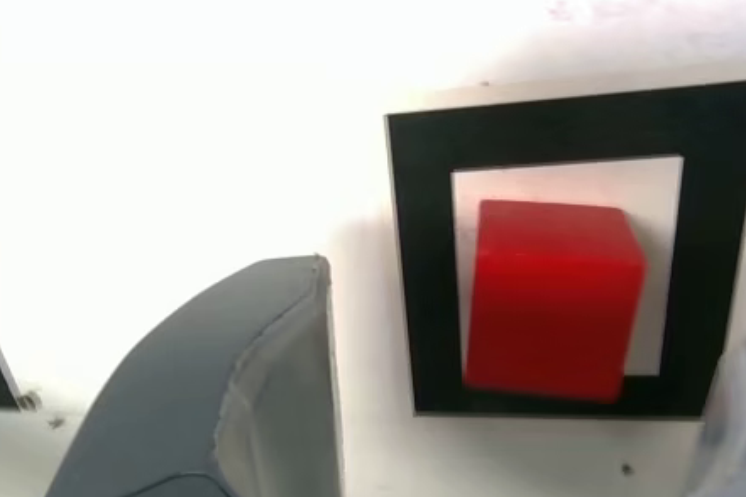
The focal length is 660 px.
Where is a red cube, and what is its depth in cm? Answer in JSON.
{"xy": [560, 267], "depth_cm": 15.7}
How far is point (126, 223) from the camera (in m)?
0.227
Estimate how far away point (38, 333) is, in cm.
26.1
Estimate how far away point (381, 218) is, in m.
0.205
